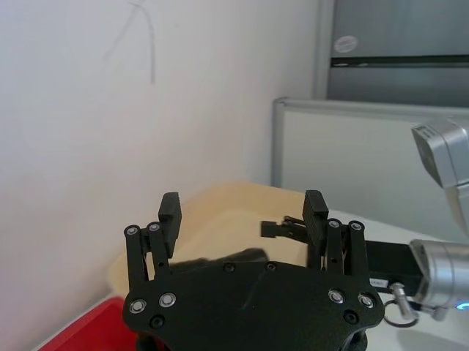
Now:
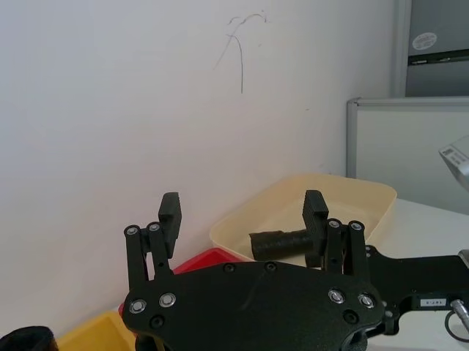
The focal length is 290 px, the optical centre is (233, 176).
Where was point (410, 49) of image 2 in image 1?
[333, 50]
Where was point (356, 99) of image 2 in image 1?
[283, 99]
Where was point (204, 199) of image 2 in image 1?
[102, 225]
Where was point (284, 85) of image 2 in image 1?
[208, 77]
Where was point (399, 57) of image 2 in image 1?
[321, 58]
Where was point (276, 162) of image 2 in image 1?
[198, 170]
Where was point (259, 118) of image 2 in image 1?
[177, 118]
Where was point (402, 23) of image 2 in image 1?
[326, 23]
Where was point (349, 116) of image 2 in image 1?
[277, 117]
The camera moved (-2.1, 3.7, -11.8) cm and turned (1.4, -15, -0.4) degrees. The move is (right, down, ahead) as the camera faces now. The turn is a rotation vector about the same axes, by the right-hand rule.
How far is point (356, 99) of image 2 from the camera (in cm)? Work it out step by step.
Match in image 1: (283, 99)
Lens distortion: small
Corrected for the turn = (283, 99) rotated by (-1.4, 15, 0.4) degrees = (367, 101)
Disparity in x = 367 − 356 = 11 px
Pixels from centre = 367 − 233 = 134 px
Depth = (focal length × move right − pixels from centre × move ahead) ÷ disparity = (290 × (-2.1) − 134 × (-11.8)) ÷ 11 = (-609 − (-1581.2)) ÷ 11 = 972.2 ÷ 11 = 88.4 cm
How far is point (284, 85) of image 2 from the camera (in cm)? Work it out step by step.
Match in image 1: (208, 77)
Lens distortion: small
Corrected for the turn = (208, 77) rotated by (-1.4, 15, 0.4) degrees = (285, 84)
Disparity in x = 285 − 284 = 1 px, too small to triangulate
Depth ≈ 68.4 cm
